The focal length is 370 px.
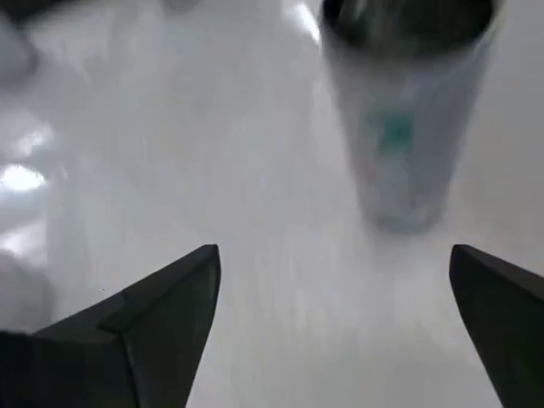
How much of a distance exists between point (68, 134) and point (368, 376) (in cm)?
35.2

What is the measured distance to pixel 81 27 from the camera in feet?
1.47

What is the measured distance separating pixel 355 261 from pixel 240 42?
239 mm

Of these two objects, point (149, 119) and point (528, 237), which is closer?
point (528, 237)

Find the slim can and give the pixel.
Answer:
(406, 113)

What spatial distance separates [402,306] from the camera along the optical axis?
220 mm

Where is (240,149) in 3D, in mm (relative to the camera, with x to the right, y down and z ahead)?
(-25, -45, 305)

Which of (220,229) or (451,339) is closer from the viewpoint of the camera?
(451,339)

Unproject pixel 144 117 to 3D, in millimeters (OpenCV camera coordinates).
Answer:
(-119, -82, 356)

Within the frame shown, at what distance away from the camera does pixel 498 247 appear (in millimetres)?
214

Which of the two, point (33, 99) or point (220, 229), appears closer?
point (220, 229)

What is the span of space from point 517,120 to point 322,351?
20.4cm

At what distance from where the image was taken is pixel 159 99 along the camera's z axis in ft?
1.18

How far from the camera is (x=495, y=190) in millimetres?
227

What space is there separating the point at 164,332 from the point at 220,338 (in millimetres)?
188

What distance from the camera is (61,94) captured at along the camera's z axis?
1.344 feet

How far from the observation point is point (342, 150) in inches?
10.81

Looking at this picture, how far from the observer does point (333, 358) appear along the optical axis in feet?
0.73
